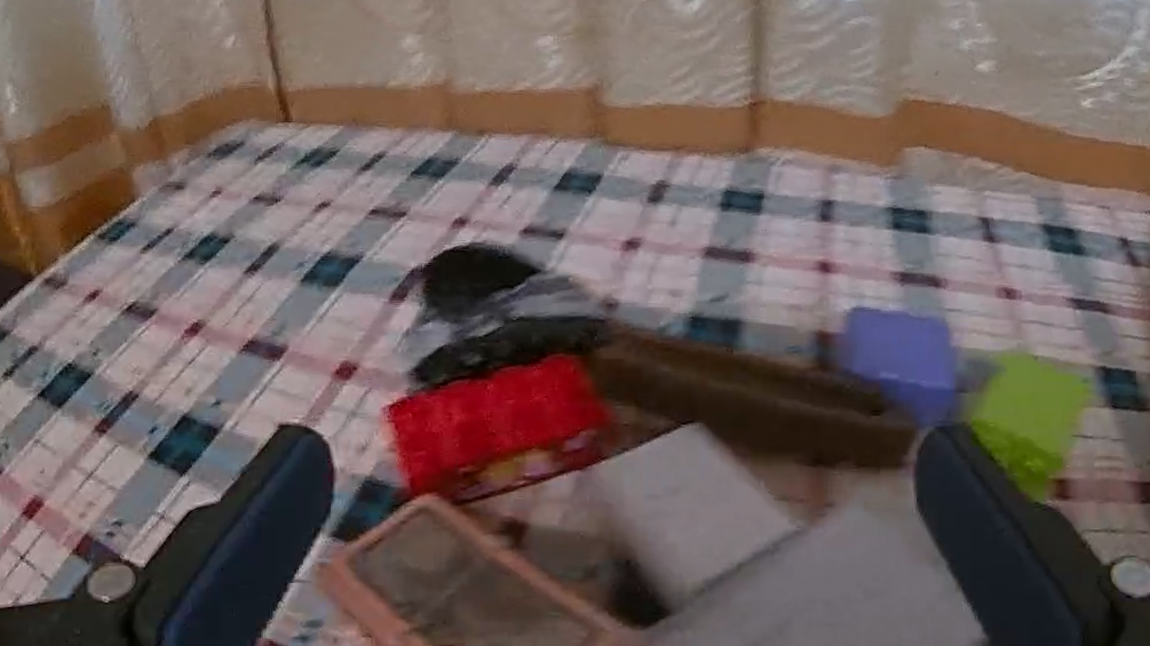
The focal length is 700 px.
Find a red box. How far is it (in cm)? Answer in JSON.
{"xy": [500, 422], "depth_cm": 19.6}
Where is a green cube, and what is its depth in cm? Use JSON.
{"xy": [1032, 416], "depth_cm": 17.4}
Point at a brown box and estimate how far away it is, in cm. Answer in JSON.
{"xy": [746, 393], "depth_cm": 19.7}
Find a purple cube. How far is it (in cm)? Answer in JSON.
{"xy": [901, 371], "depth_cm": 21.2}
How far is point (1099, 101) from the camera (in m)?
0.324
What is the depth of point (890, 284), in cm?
28.3
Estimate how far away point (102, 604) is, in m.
0.055
